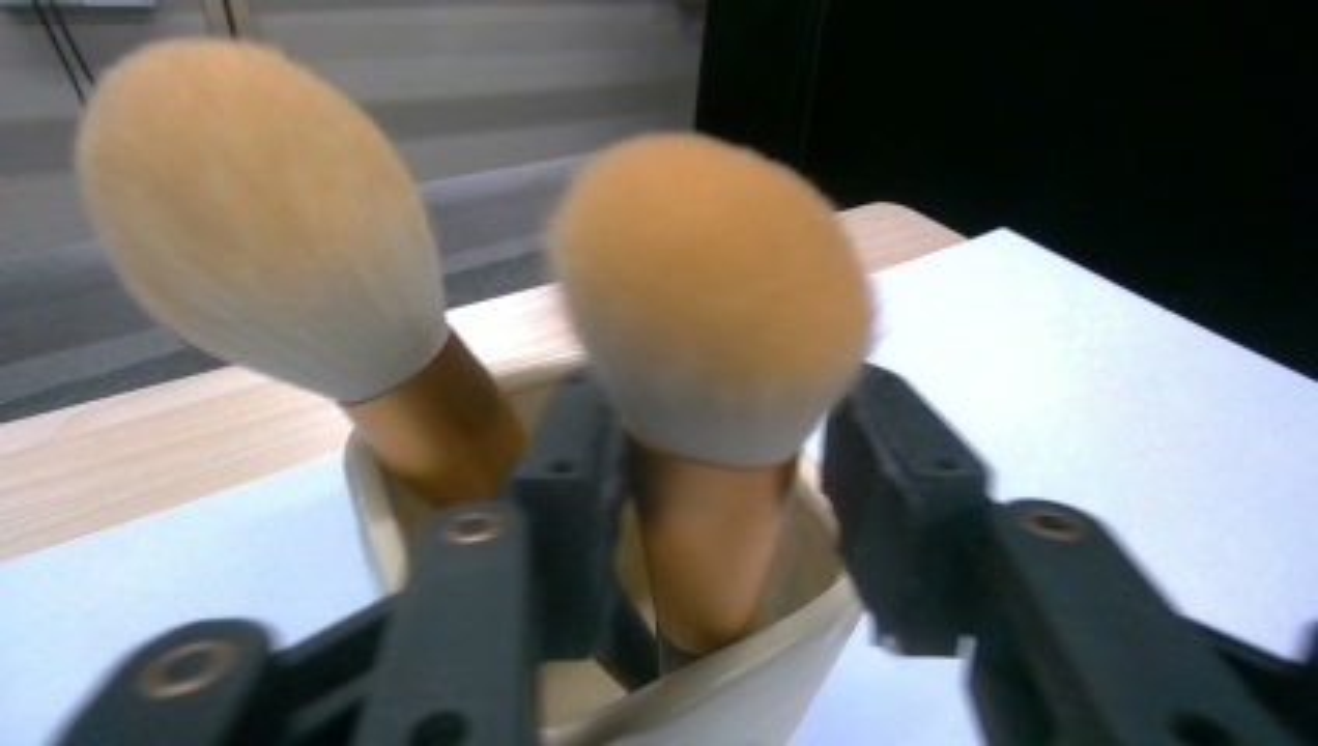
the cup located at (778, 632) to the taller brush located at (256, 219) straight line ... 9.4 centimeters
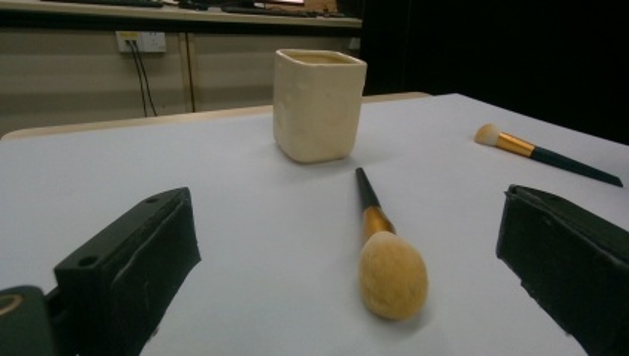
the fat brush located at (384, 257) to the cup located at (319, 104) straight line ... 18.5 centimeters
